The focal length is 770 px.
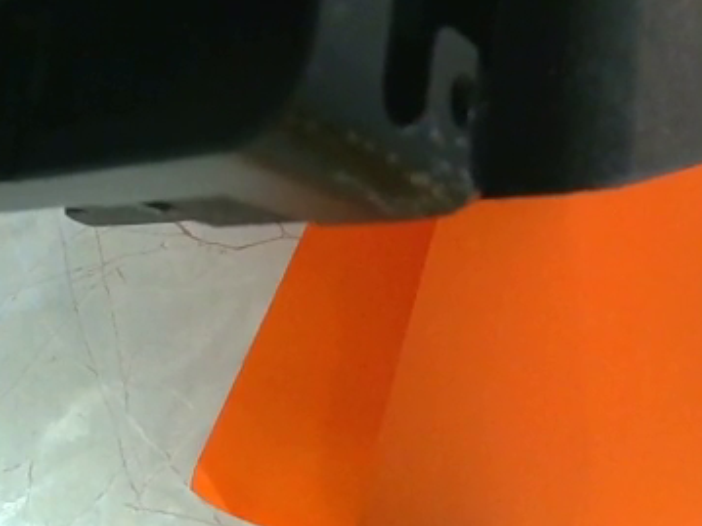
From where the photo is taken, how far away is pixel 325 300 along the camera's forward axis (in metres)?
0.149

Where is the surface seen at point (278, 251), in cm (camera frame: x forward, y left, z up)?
(15.0, 1.3, 0.2)

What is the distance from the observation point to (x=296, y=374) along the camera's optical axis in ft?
0.484

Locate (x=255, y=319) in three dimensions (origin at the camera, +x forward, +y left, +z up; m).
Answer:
(0.149, 0.018, -0.011)

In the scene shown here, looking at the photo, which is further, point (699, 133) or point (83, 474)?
point (83, 474)

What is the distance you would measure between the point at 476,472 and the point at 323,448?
0.096ft

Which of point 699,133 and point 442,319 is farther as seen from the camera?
point 442,319

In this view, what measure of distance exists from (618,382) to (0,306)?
11.8 cm

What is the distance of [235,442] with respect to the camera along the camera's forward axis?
0.146 metres

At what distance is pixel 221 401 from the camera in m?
0.148

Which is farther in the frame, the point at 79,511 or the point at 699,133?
the point at 79,511

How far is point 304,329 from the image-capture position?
148 mm

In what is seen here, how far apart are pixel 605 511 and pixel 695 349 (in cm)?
3.7

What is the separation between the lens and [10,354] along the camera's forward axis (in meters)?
0.149

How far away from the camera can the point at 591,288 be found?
14.5cm

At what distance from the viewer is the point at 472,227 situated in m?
0.146

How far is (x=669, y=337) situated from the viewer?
0.145 meters

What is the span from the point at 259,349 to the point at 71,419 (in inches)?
1.45

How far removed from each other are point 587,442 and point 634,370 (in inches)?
0.67

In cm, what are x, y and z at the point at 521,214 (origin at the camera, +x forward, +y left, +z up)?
(14.6, -3.3, 0.9)
